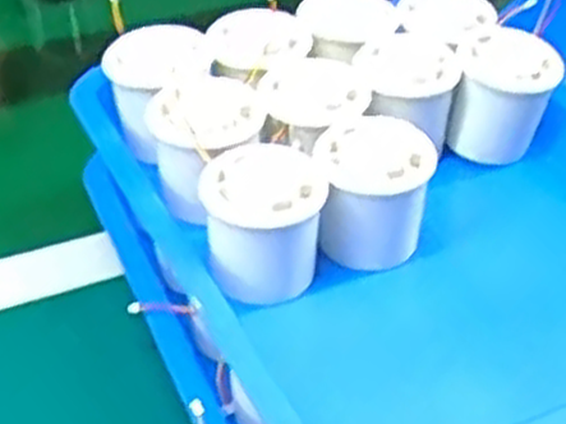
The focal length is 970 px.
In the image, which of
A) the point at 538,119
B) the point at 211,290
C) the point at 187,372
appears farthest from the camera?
the point at 538,119

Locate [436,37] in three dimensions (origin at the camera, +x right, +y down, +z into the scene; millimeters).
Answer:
(86, -97, 553)

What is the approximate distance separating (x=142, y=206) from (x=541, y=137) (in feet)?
0.77

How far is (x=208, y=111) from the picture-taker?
0.49m

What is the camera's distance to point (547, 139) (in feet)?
1.82

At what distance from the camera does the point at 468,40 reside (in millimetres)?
543

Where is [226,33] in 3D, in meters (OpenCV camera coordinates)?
(-0.030, -0.095, 0.539)

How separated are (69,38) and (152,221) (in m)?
0.45

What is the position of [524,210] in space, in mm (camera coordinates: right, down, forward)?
(135, -1, 543)

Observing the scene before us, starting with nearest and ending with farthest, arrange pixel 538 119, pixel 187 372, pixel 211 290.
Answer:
pixel 211 290
pixel 187 372
pixel 538 119

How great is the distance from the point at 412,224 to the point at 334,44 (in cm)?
12.3

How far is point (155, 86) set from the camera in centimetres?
51.6

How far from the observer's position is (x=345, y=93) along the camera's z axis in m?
0.50

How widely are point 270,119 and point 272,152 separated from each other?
0.110ft

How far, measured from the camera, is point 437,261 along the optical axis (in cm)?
52.0

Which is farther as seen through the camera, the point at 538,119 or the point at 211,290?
the point at 538,119

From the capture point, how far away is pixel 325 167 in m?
0.46

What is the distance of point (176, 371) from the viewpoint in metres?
0.48

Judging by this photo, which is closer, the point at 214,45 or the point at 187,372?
the point at 187,372

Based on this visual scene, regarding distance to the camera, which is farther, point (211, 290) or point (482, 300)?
point (482, 300)

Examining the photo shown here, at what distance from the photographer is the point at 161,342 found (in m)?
0.49

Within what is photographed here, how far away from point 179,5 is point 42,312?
0.79 meters

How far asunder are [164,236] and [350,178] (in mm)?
92
